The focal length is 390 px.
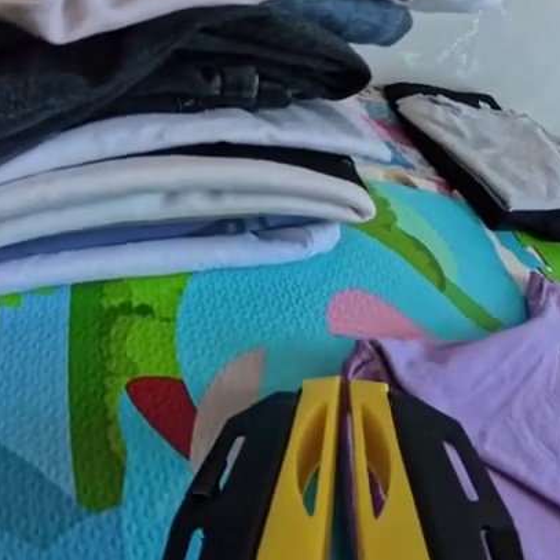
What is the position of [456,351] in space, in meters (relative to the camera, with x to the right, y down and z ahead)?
(0.111, 0.042, 0.224)

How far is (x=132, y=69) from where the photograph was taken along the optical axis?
0.14m

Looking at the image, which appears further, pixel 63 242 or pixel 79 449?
pixel 63 242

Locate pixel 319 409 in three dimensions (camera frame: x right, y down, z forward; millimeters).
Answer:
(11, 36, 103)

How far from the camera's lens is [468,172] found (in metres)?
0.44

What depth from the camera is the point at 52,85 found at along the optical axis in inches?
5.04

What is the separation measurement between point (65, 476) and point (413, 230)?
0.32 m

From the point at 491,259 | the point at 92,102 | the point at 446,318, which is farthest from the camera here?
the point at 491,259

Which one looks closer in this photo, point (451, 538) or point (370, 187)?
point (451, 538)

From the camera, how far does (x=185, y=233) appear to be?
228 mm

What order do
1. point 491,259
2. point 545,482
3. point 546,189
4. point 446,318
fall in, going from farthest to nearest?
point 546,189, point 491,259, point 446,318, point 545,482

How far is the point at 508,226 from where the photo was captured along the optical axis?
0.41m

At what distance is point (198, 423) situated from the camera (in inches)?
6.99

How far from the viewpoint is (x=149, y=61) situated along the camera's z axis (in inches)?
5.68

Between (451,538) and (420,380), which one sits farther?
(420,380)

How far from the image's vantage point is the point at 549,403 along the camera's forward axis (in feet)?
0.79

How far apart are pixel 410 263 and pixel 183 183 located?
7.97 inches

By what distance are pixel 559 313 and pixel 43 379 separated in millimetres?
415

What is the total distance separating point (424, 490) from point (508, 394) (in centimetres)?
20.8

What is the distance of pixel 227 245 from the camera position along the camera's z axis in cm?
24.1

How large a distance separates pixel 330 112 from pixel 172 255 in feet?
0.42

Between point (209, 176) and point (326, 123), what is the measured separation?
82 millimetres

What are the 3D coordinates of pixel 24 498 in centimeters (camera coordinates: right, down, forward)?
(-11.5, 8.3, 13.0)
